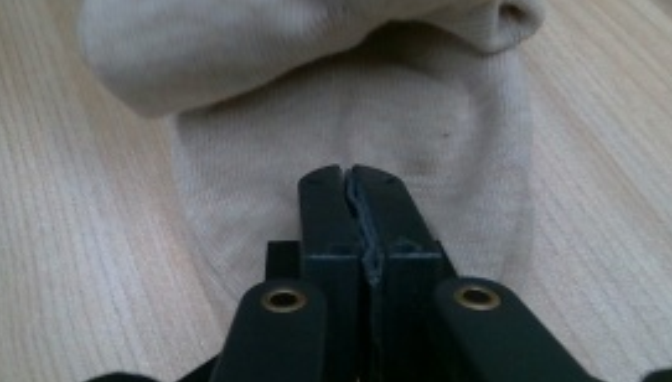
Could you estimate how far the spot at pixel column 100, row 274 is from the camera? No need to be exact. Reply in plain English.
Its depth is about 116 mm.
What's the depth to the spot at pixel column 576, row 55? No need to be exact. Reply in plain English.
Roughly 134 mm from the viewpoint.
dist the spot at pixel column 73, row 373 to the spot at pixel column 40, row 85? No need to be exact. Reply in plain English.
~76 mm
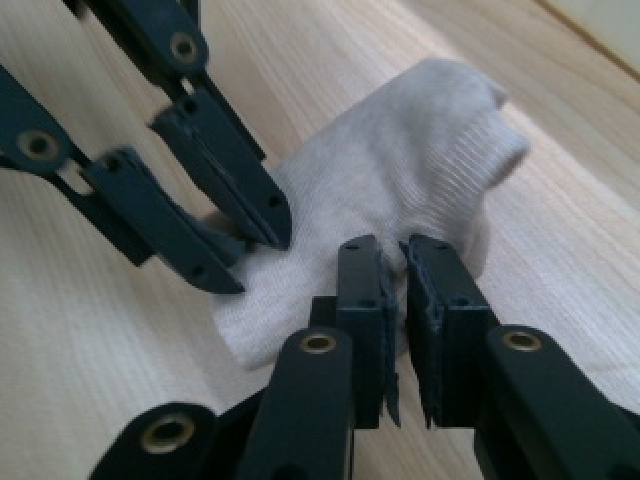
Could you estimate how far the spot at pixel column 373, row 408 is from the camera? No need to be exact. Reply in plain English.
Its depth is about 65 mm.
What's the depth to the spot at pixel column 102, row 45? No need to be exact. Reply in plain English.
Roughly 189 mm from the viewpoint.
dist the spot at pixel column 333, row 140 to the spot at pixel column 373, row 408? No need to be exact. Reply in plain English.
~59 mm
